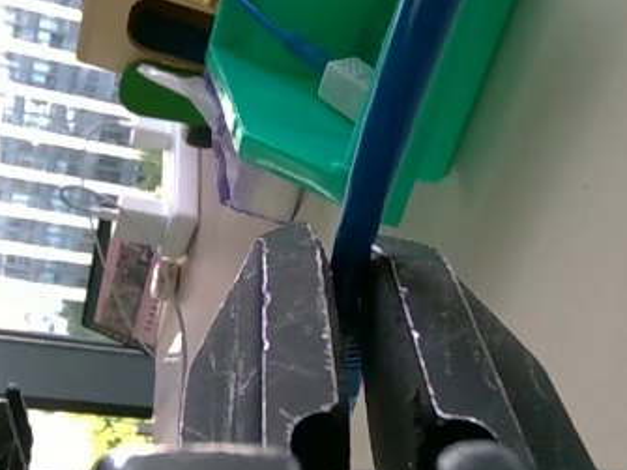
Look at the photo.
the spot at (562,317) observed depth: 21 centimeters
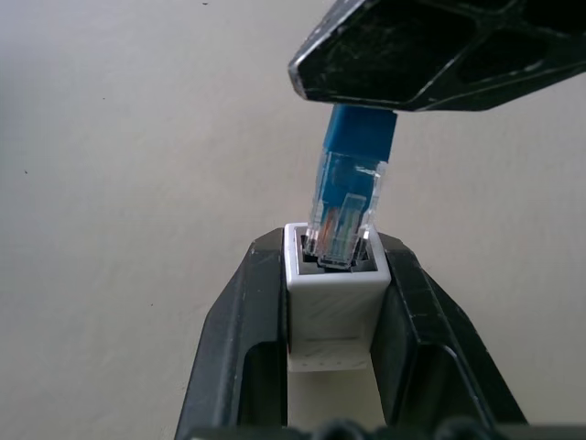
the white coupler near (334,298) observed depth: 7 centimeters
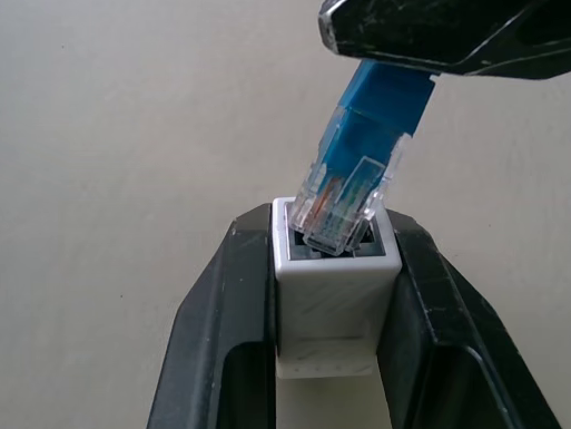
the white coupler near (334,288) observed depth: 7 centimeters
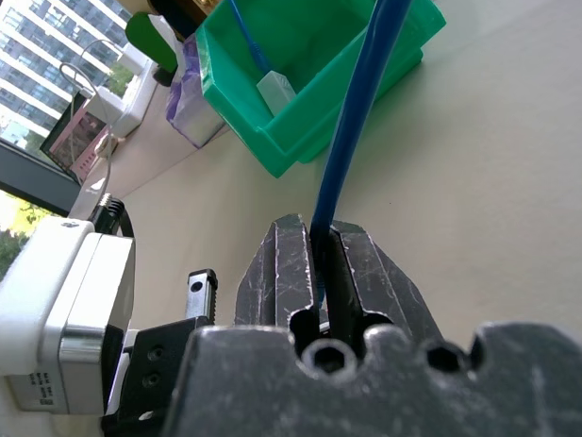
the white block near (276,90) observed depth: 26 centimeters
